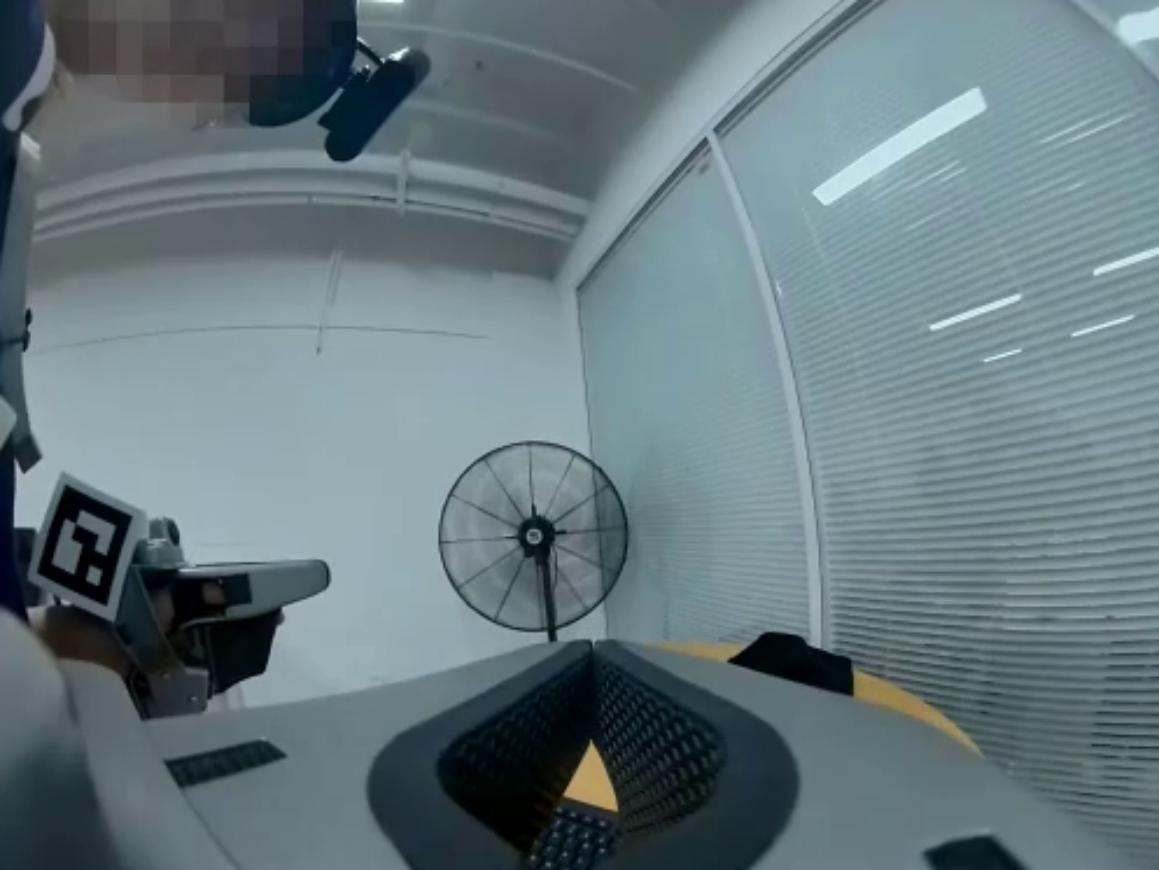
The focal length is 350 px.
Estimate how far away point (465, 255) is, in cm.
179.3
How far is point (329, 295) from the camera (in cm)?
139.6
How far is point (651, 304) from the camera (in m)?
1.294
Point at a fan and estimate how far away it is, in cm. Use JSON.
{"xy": [530, 518], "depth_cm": 137.4}
